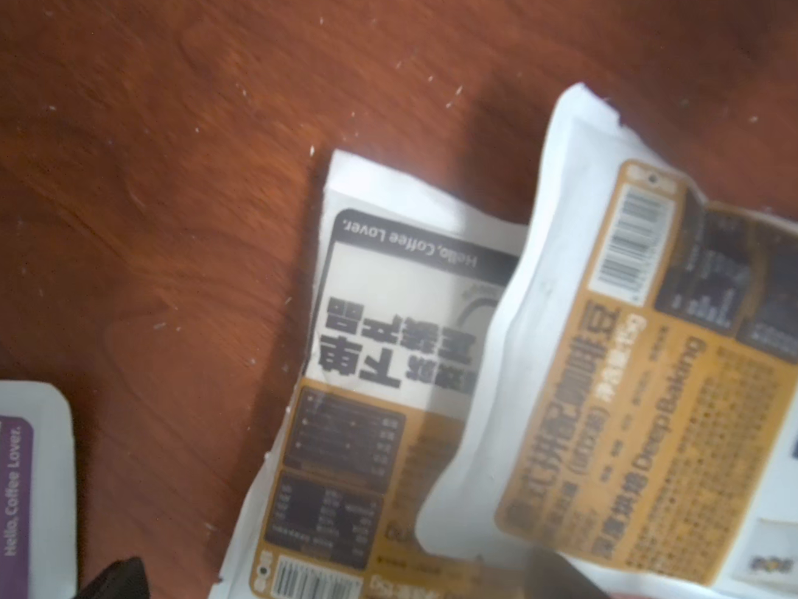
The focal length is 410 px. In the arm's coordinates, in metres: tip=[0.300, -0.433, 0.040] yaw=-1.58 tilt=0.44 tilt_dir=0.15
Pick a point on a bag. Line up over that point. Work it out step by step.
Bag: pixel (699, 425)
Spot straight below the gripper: (343, 544)
Gap right in the image ~ 0.082 m
Gap up in the image ~ 0.032 m
Image right, in the arm's axes = (cos(yaw), sin(yaw)) = (cos(-1.58), sin(-1.58)) = (-0.009, -1.000)
Image up, in the arm's axes = (-sin(yaw), cos(yaw)) = (1.000, -0.009)
Move = gap right * image right + gap up * image up = 0.082 * (-0.009, -1.000) + 0.032 * (1.000, -0.009) = (0.031, -0.082) m
Goal = tip + move = (0.300, -0.433) + (0.031, -0.082) = (0.331, -0.515) m
Length of the move = sqrt(0.031**2 + (-0.082)**2) = 0.088 m
Lined up already (within 0.02 m)? 0.088 >= 0.02, so no
